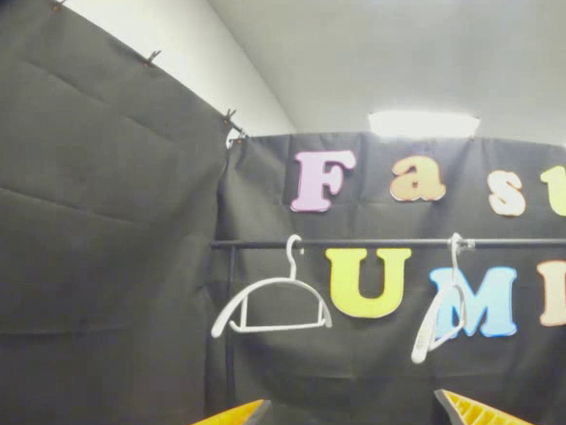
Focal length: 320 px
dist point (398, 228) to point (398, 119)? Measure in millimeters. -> 1978
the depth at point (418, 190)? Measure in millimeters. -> 1221
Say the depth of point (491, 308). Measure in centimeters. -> 87.1
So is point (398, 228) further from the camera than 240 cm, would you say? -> no
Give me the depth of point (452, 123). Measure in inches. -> 100.4
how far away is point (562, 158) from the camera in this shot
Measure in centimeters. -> 97.0
